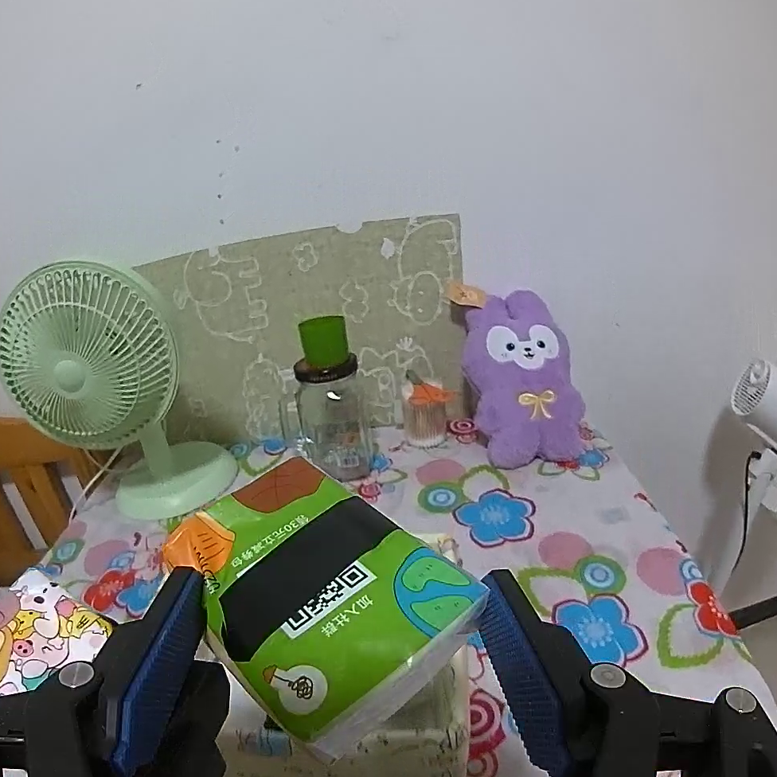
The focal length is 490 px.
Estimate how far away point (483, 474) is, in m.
0.545
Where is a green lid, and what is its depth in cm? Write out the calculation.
Location: (324, 341)
Edge pixels: (320, 316), (328, 367)
Size in the image = √((328 - 320)² + (367 - 316)²) = 52 px
Actual size ≈ 5.6 cm
Distance = focal length · actual size / size in the image = 490 · 5.6 / 52 = 52.8 cm
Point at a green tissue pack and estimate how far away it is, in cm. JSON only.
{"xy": [339, 615], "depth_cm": 9.8}
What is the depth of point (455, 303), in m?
0.584
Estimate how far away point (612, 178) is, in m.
0.509
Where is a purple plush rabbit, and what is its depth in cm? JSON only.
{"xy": [530, 392], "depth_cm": 52.7}
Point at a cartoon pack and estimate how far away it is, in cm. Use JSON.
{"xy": [29, 639], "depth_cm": 10.8}
